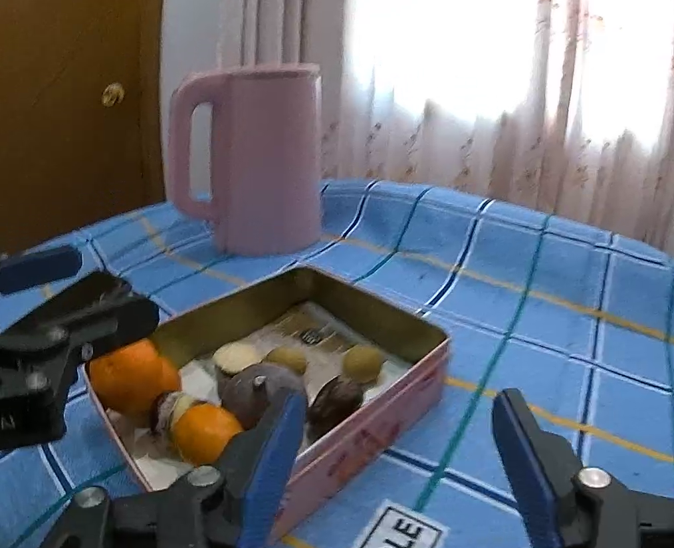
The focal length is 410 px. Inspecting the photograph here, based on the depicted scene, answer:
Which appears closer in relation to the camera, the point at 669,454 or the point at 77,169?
the point at 669,454

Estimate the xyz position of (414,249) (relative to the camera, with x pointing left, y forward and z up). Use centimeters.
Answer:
(-8.6, 45.1, 2.7)

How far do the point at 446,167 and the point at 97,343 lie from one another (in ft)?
4.13

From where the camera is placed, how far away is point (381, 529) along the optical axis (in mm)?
172

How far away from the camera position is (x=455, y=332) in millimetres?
326

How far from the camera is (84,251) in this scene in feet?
1.39

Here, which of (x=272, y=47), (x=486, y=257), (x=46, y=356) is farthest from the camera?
(x=272, y=47)

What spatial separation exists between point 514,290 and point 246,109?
336 mm

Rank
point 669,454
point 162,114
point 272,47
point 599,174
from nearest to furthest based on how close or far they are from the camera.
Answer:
point 669,454 → point 272,47 → point 162,114 → point 599,174

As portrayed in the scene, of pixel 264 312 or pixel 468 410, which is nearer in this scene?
pixel 468 410

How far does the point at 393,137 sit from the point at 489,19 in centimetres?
53.2

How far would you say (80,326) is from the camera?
0.12 meters

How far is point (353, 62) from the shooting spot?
995 millimetres

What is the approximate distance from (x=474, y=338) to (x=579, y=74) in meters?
1.47

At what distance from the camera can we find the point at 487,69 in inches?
45.10

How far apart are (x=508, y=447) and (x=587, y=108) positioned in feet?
5.62

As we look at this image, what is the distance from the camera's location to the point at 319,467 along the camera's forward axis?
0.17 metres

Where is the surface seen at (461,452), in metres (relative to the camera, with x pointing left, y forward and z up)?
(-0.071, 0.214, -0.105)

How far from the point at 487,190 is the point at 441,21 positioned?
61.5cm

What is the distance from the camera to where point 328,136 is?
1.06 metres

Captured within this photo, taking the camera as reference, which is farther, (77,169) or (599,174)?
(599,174)

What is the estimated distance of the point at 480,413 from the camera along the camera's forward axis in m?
0.24

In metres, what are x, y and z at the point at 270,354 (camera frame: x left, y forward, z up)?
(0.045, 0.267, -0.053)
